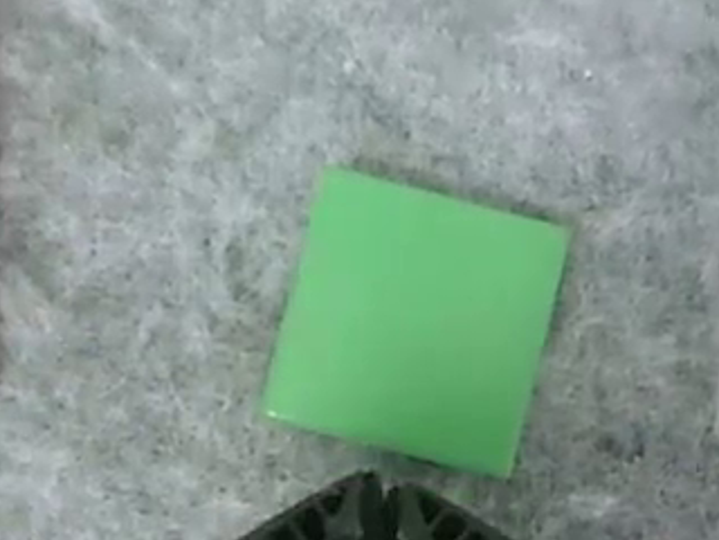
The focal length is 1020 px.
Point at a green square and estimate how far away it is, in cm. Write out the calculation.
Position in the image: (419, 325)
Opposite edges: (382, 448), (449, 196)
Size in pixels = √((449 - 382)² + (448 - 196)²) = 261 px
Physical size ≈ 3.6 cm
Distance = focal length · physical size / size in pixels = 1020 · 3.6 / 261 = 14.1 cm
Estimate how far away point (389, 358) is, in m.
0.140
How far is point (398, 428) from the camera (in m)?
0.140
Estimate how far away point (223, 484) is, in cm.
14.0
